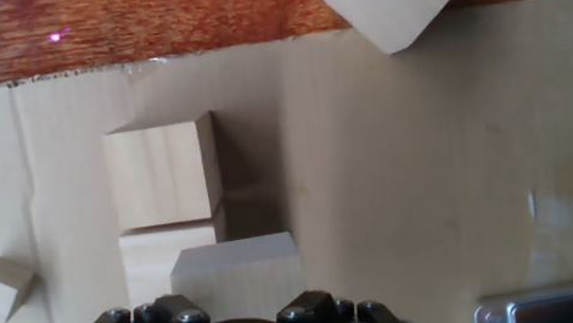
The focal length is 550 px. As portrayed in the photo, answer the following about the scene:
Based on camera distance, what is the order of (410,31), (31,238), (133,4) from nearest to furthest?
(410,31), (133,4), (31,238)

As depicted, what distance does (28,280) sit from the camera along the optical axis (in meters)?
0.392

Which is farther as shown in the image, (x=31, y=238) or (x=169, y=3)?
(x=31, y=238)

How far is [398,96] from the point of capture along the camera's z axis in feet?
1.257

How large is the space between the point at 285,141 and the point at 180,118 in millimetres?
75

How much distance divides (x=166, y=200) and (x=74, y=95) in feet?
0.372

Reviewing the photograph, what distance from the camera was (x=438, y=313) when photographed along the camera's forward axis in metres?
0.416

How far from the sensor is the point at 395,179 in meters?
0.395

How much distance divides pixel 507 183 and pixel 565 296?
0.089 metres

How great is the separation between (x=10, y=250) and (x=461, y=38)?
1.169 ft

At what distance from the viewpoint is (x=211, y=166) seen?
0.356m

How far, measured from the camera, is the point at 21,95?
1.243 ft

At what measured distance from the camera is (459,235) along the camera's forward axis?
0.404 meters

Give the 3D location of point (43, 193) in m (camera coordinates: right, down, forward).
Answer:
(-0.177, 0.023, 0.393)

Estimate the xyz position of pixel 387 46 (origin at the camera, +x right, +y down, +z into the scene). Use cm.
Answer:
(6.4, -7.3, 35.4)

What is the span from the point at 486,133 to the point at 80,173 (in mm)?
287

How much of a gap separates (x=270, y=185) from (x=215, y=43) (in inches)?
4.25

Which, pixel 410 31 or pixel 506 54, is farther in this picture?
pixel 506 54

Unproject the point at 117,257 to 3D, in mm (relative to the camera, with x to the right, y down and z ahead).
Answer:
(-126, 71, 403)

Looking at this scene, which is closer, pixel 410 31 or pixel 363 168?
pixel 410 31

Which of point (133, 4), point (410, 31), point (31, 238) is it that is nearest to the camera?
point (410, 31)

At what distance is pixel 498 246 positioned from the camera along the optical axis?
1.332 feet

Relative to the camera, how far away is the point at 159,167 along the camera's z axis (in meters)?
0.329
